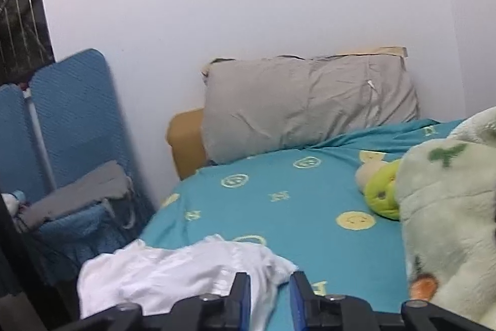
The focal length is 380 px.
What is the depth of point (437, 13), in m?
1.192
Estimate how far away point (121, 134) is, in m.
1.349
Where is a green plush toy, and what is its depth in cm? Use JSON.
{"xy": [375, 176], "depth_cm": 68.4}
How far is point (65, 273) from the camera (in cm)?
109.0
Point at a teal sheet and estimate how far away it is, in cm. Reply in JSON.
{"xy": [299, 203], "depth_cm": 78.8}
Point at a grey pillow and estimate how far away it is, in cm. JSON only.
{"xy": [265, 105], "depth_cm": 112.5}
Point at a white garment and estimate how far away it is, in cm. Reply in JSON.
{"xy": [153, 278], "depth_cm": 46.5}
